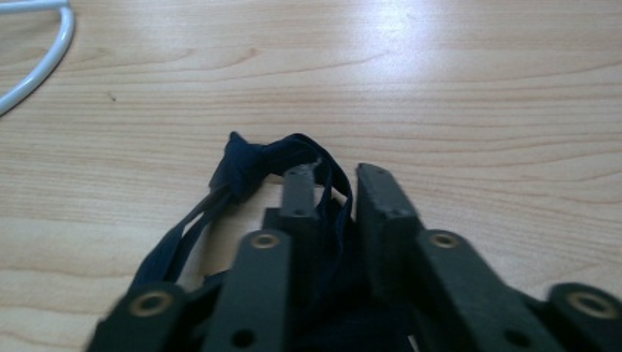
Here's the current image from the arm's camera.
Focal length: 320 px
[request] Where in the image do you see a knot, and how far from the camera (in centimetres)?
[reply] (245, 166), 10.2 cm
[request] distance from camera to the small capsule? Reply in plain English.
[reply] This image doesn't seem to have a small capsule in it.
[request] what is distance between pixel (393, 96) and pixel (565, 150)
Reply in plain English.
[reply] Measured point to point, pixel (393, 96) and pixel (565, 150) are 6.7 cm apart.
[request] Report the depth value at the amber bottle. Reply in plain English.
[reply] I can't answer that: there isn't an amber bottle in the photo.
